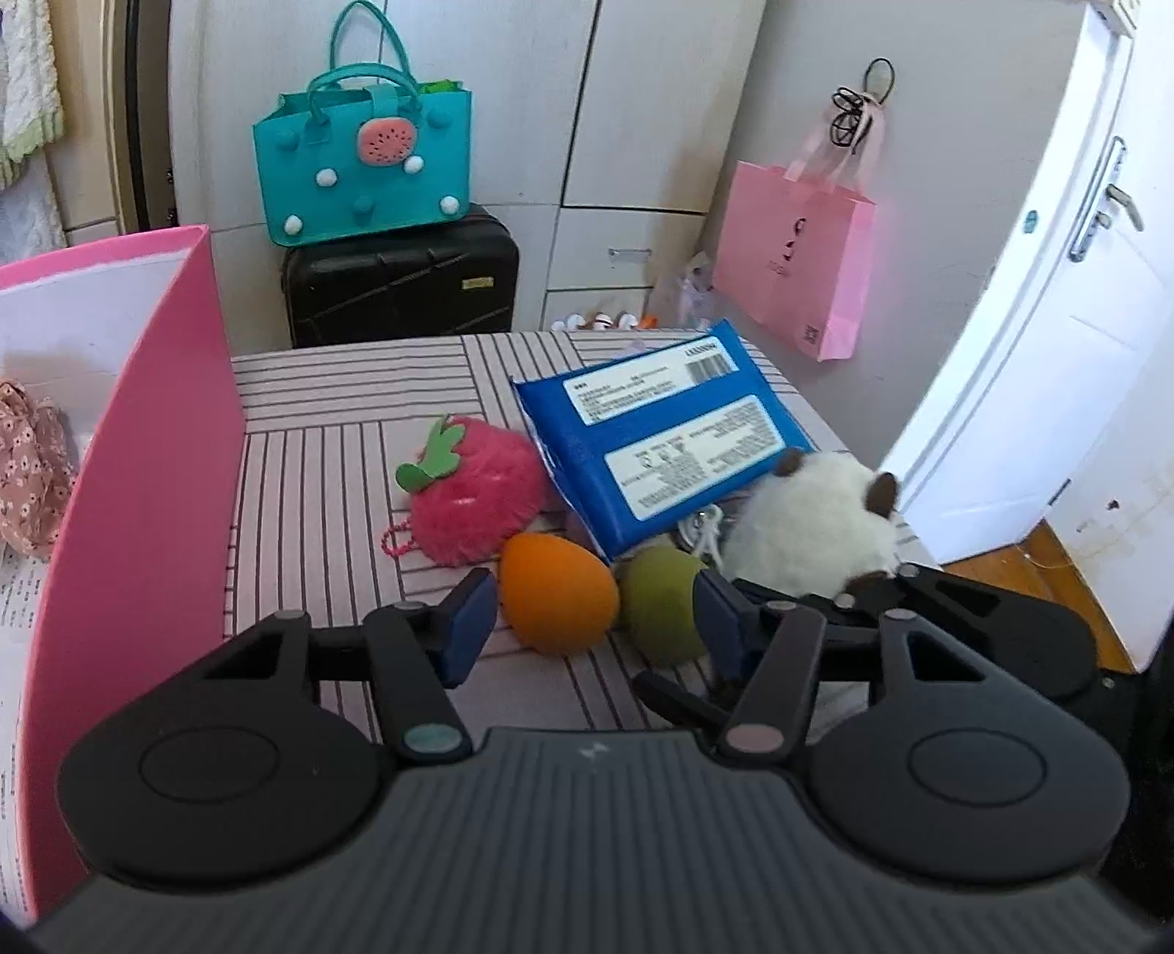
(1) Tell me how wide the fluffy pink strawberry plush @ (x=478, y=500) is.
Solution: About 6.0 cm
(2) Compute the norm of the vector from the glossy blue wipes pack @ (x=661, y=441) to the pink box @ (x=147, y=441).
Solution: About 19.2 cm
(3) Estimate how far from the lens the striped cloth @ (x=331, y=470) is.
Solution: About 23.8 cm
